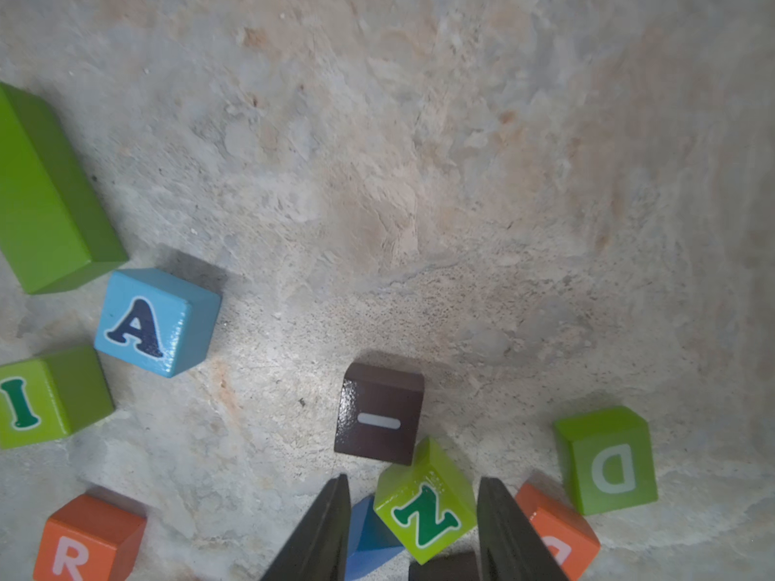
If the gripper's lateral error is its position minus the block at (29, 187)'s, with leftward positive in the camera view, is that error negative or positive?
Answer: negative
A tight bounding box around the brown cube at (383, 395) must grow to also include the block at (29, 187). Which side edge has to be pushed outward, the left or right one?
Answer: left
